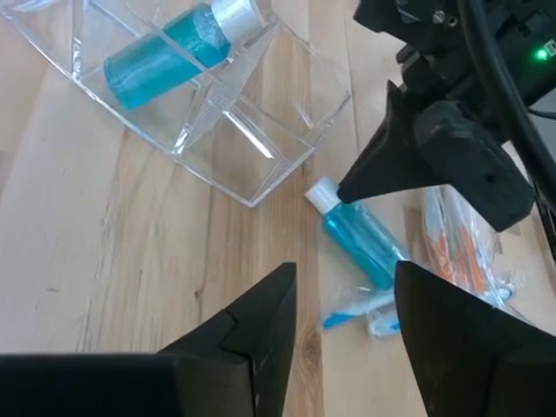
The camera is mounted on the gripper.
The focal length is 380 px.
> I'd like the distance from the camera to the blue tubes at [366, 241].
It's 263 mm away.
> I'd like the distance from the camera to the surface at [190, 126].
It's 253 mm away.
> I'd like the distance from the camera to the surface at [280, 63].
It's 317 mm away.
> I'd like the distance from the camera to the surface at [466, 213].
It's 341 mm away.
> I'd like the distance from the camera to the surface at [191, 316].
It's 206 mm away.
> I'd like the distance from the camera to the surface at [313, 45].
It's 346 mm away.
